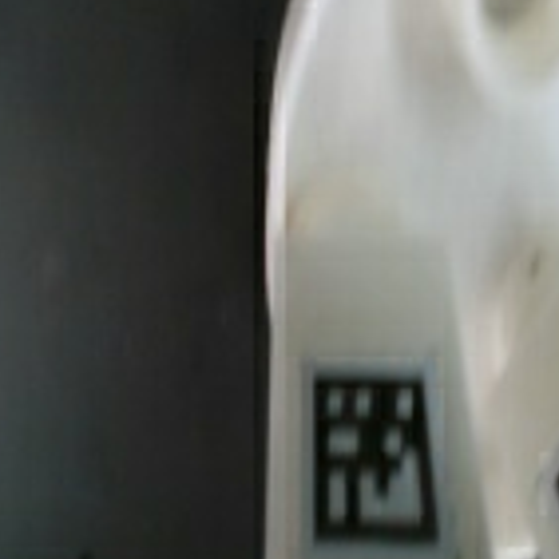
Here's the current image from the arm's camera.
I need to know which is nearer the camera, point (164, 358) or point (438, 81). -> point (438, 81)
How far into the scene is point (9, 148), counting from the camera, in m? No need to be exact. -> 0.17 m
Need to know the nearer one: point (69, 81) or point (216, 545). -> point (69, 81)
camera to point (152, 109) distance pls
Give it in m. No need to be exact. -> 0.16 m
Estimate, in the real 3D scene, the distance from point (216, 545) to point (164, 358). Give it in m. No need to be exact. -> 0.04 m
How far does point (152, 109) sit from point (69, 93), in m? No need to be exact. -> 0.02 m
